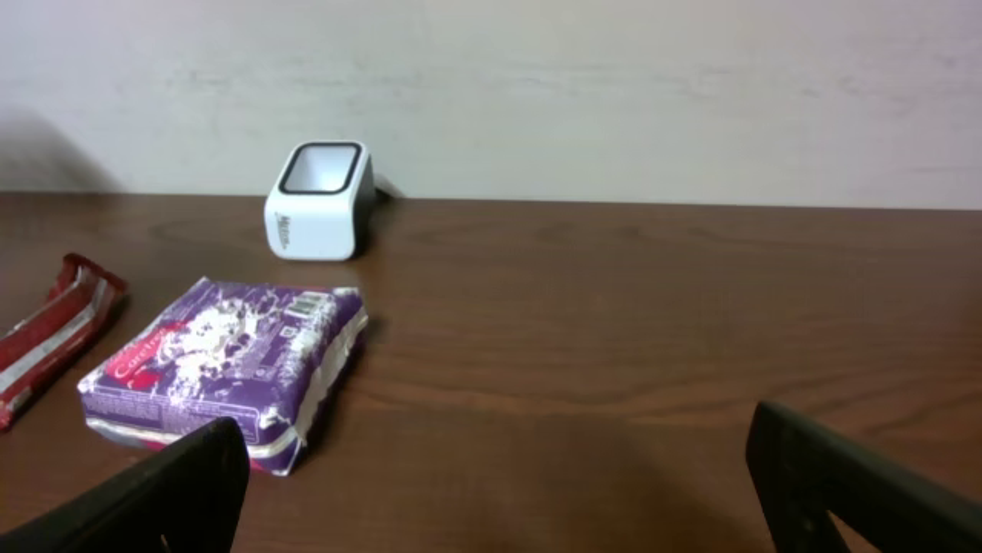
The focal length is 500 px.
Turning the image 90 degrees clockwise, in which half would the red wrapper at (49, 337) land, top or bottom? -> top
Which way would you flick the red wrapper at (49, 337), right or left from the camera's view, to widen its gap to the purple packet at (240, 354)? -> left
